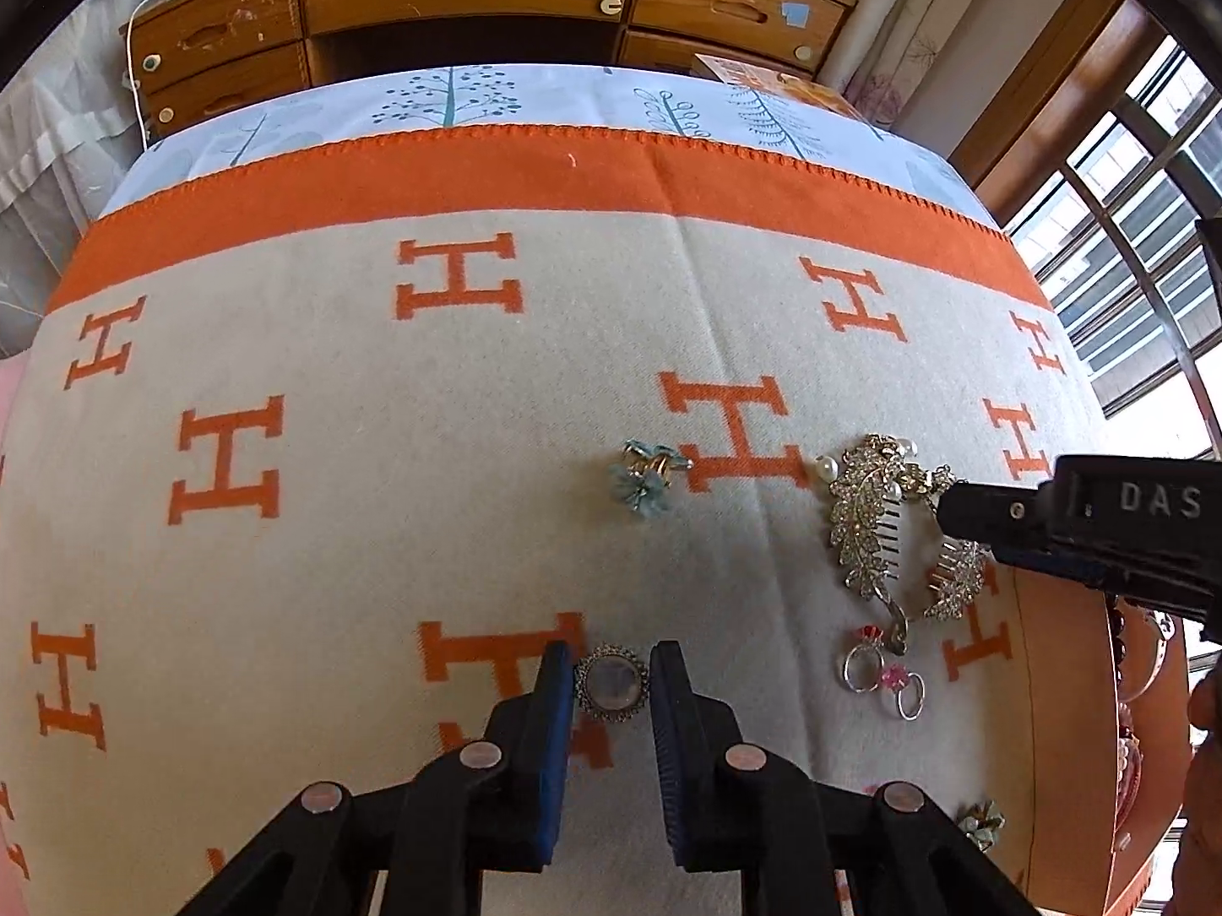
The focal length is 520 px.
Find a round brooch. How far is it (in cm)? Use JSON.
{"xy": [612, 679], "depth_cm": 13.0}
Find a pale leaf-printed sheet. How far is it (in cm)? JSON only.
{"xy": [522, 100], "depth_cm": 21.9}
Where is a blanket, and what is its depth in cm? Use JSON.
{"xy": [351, 545], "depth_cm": 13.8}
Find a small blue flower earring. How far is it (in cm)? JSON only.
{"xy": [982, 825], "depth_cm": 14.0}
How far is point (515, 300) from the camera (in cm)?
17.1
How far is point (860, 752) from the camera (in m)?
0.144
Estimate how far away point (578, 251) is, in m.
0.182
